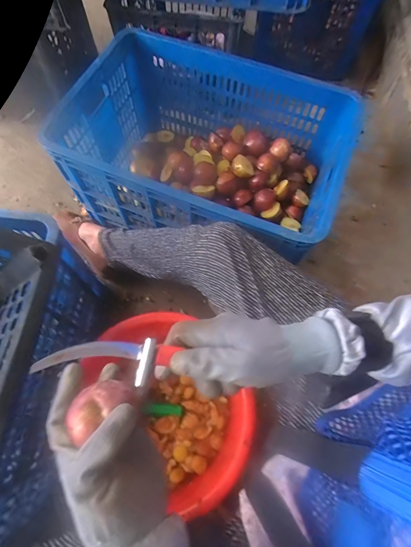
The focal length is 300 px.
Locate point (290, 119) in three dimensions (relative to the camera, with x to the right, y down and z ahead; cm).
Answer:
(19.5, -35.5, 68.3)

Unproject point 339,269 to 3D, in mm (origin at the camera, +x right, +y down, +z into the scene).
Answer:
(348, -10, 771)

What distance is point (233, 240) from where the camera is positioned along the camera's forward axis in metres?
0.43

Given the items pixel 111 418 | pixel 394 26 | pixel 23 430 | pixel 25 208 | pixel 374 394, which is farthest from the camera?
pixel 394 26

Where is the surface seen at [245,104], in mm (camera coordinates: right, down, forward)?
(94, -396, 694)

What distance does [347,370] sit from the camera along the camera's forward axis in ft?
0.80

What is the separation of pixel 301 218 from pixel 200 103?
15.19 inches

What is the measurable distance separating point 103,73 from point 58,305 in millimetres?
498

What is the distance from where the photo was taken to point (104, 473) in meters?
0.21

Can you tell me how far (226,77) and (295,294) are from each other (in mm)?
534

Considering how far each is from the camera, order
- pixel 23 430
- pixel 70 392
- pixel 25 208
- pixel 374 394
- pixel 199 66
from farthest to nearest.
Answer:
1. pixel 25 208
2. pixel 199 66
3. pixel 23 430
4. pixel 374 394
5. pixel 70 392

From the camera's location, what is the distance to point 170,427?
19.62 inches

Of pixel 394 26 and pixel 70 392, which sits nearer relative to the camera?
pixel 70 392

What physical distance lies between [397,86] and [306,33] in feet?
1.11

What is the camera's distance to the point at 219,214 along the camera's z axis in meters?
0.49

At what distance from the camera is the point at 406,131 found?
865 mm

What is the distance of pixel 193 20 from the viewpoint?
0.75 metres

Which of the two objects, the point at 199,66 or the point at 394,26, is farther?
the point at 394,26

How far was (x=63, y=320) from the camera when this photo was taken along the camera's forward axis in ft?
1.78

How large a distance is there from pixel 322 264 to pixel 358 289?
0.11 meters

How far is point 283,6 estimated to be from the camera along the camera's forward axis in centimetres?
72.6

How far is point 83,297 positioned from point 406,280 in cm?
77.9

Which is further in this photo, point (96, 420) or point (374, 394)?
point (374, 394)
